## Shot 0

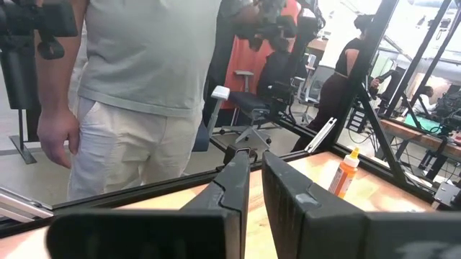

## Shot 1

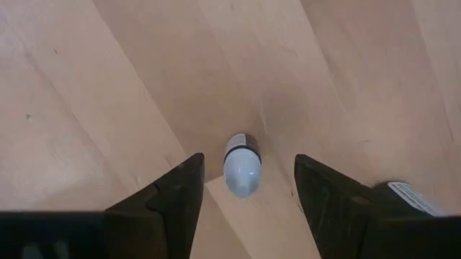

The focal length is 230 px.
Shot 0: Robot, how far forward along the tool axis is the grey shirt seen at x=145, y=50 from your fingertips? 0.369 metres
